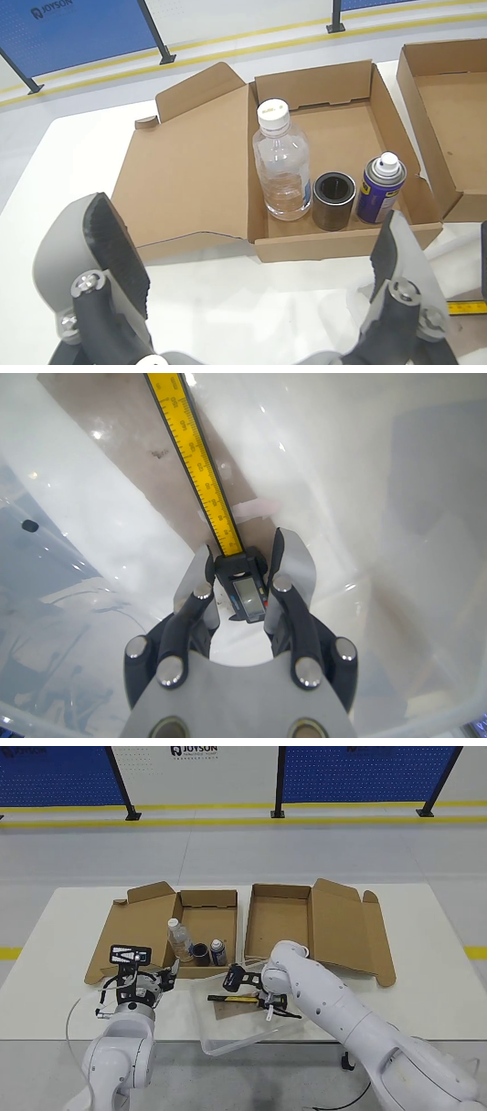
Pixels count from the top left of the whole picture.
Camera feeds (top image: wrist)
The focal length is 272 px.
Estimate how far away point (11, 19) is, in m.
2.140
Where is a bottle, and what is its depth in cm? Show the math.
Location: (282, 168)
Edges: (255, 163), (310, 156)
Size in the image = sqrt((310 - 255)^2 + (163 - 156)^2) = 55 px
Physical size: about 6.4 cm
Depth = focal length * physical size / size in the image = 272 * 6.4 / 55 = 31.7 cm
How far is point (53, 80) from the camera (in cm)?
263.1
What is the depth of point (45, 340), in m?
0.364
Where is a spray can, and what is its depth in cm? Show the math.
Location: (379, 189)
Edges: (361, 179), (397, 196)
Size in the image = sqrt((397 - 361)^2 + (196 - 179)^2) = 40 px
Physical size: about 4.3 cm
Depth = focal length * physical size / size in the image = 272 * 4.3 / 40 = 29.2 cm
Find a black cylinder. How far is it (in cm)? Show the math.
Location: (333, 200)
Edges: (312, 200), (353, 203)
Size in the image = sqrt((353 - 312)^2 + (203 - 200)^2) = 41 px
Physical size: about 4.7 cm
Depth = focal length * physical size / size in the image = 272 * 4.7 / 41 = 31.2 cm
